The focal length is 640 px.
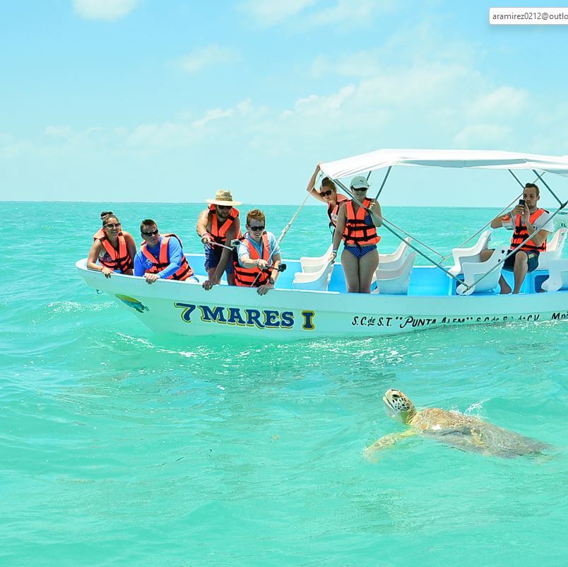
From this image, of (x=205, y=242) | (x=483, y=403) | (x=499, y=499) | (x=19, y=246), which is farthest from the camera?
(x=19, y=246)

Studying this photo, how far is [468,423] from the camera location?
5.42 meters

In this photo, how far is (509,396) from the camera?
6.49 metres

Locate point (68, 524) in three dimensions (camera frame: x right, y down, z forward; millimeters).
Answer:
(-1410, 1571, 4172)

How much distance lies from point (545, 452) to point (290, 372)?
313cm

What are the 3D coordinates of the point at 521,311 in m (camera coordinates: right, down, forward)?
(3.26, 0.38, 8.78)

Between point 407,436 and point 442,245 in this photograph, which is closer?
point 407,436

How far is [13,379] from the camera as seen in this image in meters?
7.38

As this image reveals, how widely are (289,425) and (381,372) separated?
6.34 feet

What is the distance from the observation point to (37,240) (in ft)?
89.8

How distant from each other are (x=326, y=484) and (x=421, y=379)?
2865 mm

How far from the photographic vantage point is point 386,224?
8609mm

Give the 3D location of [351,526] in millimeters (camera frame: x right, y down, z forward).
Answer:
(431, 1549, 4078)

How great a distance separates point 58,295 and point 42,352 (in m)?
5.00

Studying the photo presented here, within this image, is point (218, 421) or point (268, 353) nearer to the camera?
point (218, 421)

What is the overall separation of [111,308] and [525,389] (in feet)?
25.4

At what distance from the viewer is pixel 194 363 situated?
7.83 meters

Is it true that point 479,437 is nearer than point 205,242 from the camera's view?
Yes

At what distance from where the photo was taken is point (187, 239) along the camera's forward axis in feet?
93.0

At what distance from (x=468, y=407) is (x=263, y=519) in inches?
109

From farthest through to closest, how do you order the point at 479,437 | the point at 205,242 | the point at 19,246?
the point at 19,246 > the point at 205,242 > the point at 479,437

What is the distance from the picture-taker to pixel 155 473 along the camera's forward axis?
4875 mm

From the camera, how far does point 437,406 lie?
20.4 ft
